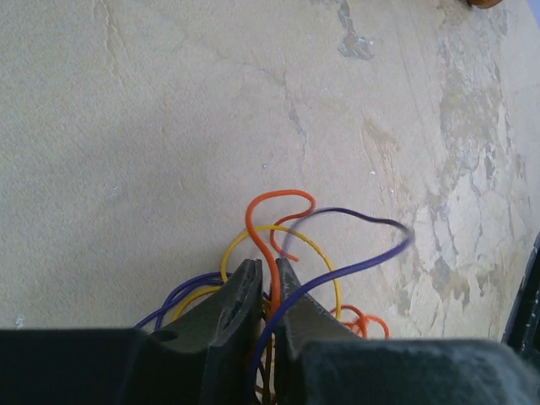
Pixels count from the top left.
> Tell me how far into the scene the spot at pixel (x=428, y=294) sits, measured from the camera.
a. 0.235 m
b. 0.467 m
a
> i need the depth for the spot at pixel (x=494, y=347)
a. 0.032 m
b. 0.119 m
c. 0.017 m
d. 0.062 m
a
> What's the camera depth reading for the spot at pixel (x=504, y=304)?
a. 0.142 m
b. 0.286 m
b
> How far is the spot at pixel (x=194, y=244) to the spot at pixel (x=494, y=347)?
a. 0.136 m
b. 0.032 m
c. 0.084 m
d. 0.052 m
a
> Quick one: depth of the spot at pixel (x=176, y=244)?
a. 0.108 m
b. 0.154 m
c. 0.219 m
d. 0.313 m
b
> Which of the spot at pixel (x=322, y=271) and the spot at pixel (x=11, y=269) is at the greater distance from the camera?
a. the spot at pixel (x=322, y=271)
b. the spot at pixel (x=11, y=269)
a
